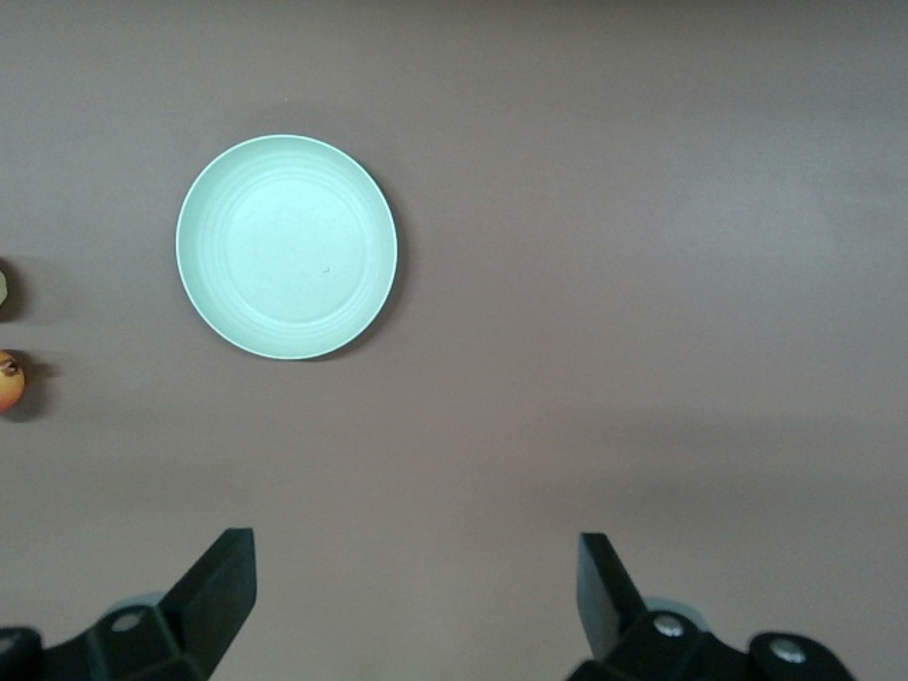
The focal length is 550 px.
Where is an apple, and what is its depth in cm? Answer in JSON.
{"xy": [9, 385], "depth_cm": 56.1}
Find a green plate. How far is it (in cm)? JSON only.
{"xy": [287, 246], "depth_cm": 57.6}
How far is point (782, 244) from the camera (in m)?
0.572
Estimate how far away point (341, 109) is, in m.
0.563
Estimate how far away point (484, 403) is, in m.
0.596
